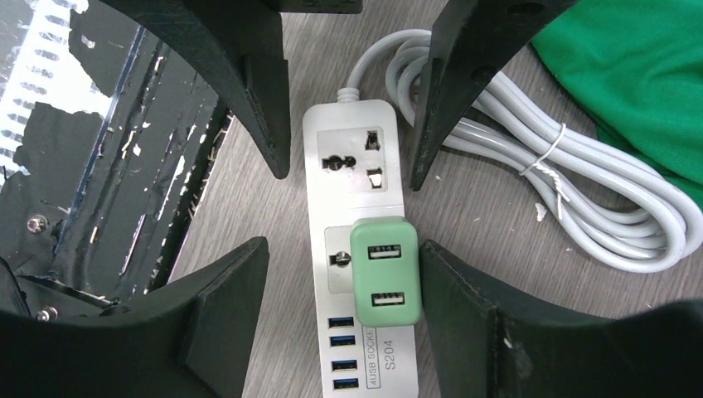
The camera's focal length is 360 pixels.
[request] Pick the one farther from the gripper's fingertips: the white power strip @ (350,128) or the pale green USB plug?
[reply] white power strip
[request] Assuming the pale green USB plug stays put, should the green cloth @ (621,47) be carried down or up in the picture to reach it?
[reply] down
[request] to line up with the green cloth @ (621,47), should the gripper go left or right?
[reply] right
